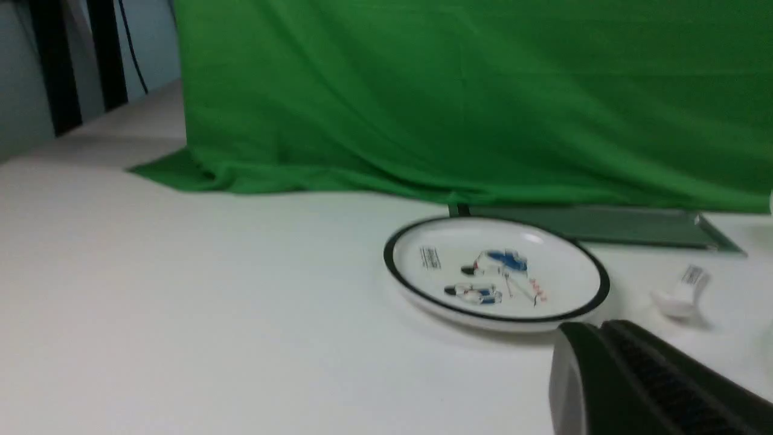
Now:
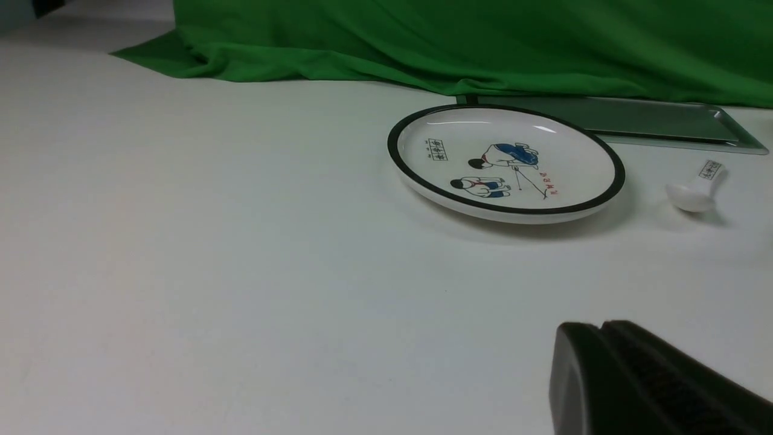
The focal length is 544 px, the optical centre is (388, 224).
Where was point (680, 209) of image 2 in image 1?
[665, 314]
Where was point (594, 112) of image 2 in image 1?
[579, 219]
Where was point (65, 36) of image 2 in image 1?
[83, 154]
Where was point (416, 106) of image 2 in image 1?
[410, 215]
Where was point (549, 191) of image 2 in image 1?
[539, 297]
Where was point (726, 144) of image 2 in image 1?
[706, 248]
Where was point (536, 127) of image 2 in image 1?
[525, 236]
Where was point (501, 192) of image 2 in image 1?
[493, 298]
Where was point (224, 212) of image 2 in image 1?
[227, 323]
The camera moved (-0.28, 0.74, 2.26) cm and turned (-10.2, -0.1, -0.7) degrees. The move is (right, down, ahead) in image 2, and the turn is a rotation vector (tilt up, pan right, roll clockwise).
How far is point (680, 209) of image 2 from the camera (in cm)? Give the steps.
Match in image 1: (665, 314)
Lens distortion: small
With the camera's turn undone = (665, 314) rotated by (10.2, 0.1, 0.7) degrees = (662, 220)
Disparity in x = 662 - 680 = -18 px
Pixels from centre = 662 - 388 = 274 px
Depth = (focal length * move right - pixels from centre * move ahead) / disparity = (544 * (-0.28) - 274 * 2.26) / (-18) = (-152.32 - 619.24) / (-18) = -771.56 / (-18) = 42.9 cm
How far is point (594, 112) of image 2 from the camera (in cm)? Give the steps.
Match in image 1: (579, 219)
Lens distortion: small
With the camera's turn undone = (579, 219) rotated by (10.2, 0.1, 0.7) degrees = (584, 123)
Disparity in y = 123 - 112 = 11 px
Pixels from centre = 123 - 224 = -101 px
Depth = (focal length * move down - pixels from centre * move ahead) / disparity = (544 * 0.74 - (-101) * 2.26) / 11 = (402.56 - (-228.26)) / 11 = 630.82 / 11 = 57.3 cm
